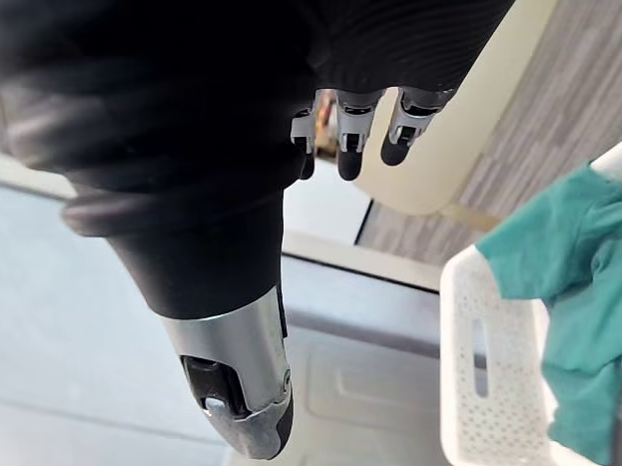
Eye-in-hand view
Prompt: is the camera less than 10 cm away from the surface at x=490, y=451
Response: No

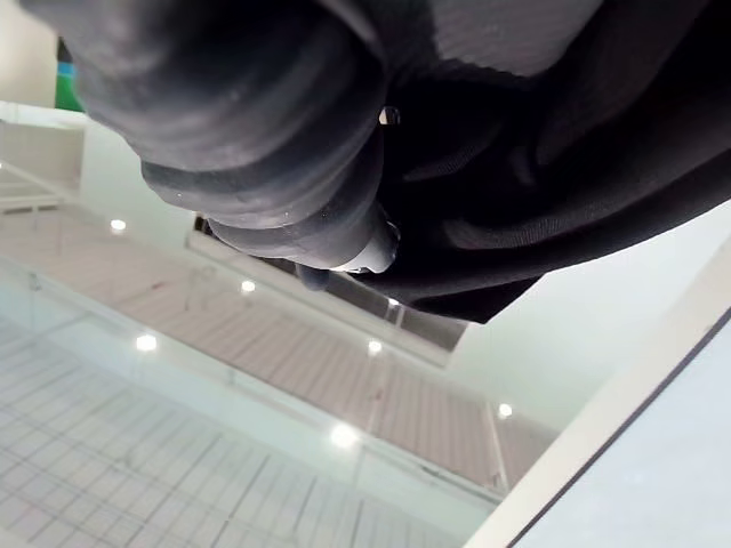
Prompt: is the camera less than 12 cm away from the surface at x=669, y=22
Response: Yes

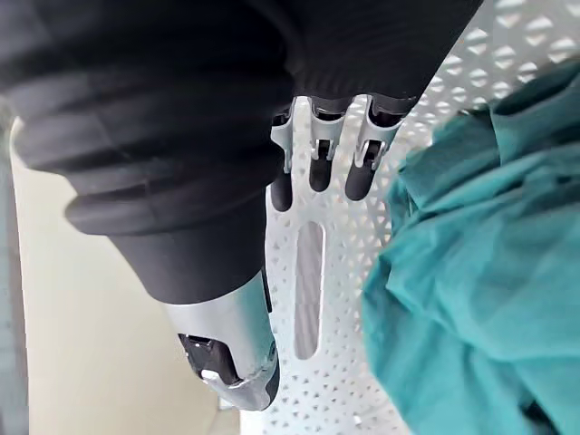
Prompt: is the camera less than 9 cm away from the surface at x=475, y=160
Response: No

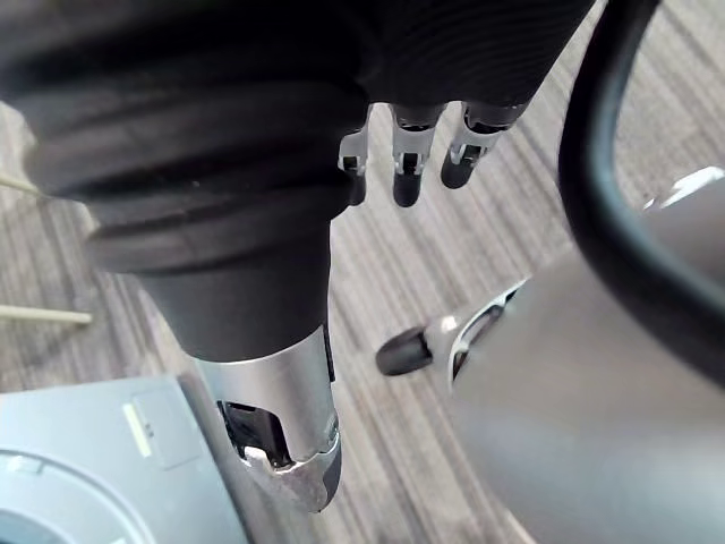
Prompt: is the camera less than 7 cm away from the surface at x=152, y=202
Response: Yes

